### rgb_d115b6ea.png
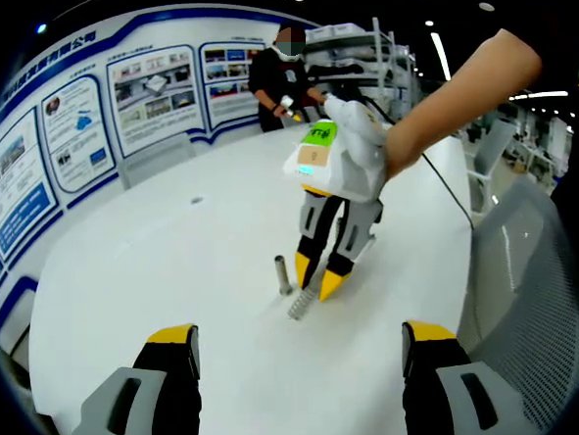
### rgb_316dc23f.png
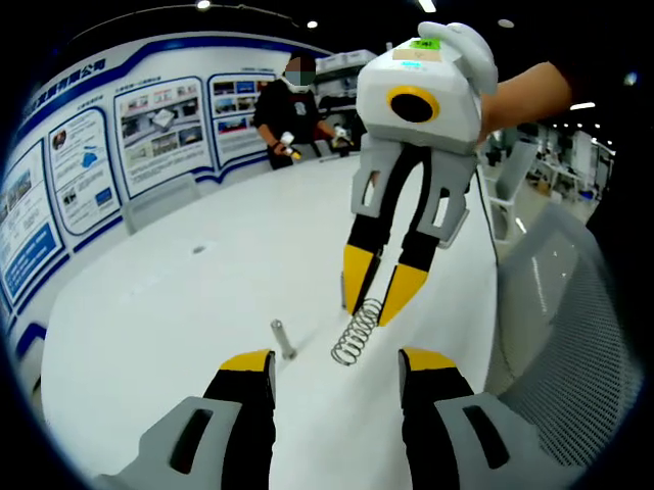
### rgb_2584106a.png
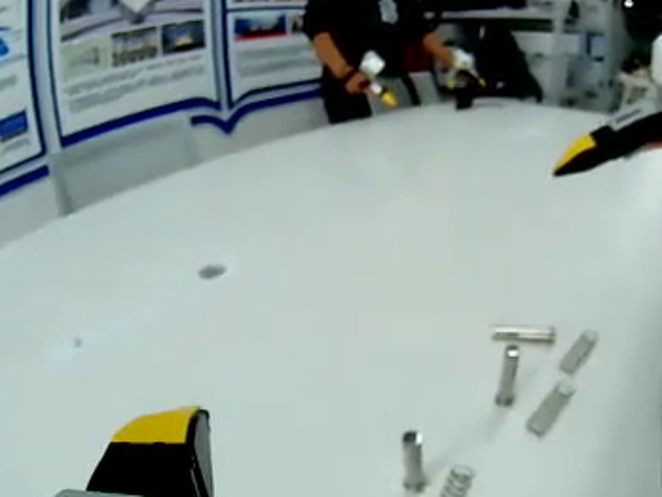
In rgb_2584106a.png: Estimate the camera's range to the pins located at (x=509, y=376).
From the lens, the pins located at (x=509, y=376) is about 26.8 cm away.
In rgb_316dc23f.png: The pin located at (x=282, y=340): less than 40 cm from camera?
yes
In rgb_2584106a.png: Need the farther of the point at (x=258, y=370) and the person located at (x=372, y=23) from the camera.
From the camera's viewpoint, the farther of the point at (x=258, y=370) and the person located at (x=372, y=23) is the person located at (x=372, y=23).
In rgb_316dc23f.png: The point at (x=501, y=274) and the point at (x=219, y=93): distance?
The point at (x=501, y=274) and the point at (x=219, y=93) sit about 267.2 cm from each other.
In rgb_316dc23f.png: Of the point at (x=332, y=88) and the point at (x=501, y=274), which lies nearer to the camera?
In the depth comparison of the point at (x=332, y=88) and the point at (x=501, y=274), the closer one is the point at (x=501, y=274).
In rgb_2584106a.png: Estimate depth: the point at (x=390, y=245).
The distance from the camera to the point at (x=390, y=245) is 54.5 cm.
